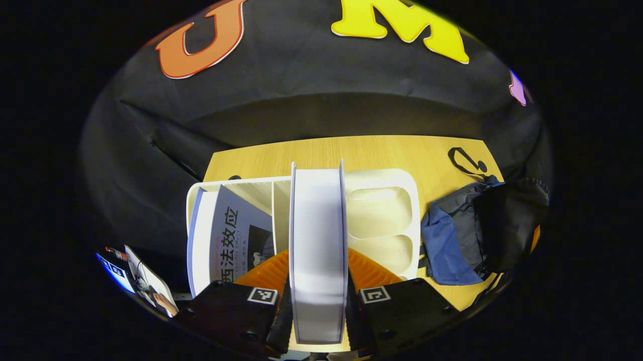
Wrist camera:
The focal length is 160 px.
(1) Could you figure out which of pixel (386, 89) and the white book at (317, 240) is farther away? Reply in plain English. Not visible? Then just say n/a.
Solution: The more distant is pixel (386, 89).
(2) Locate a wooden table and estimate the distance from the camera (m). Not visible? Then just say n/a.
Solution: (351, 150), 0.43 metres
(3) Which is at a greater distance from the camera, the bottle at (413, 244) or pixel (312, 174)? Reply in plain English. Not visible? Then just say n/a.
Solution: n/a
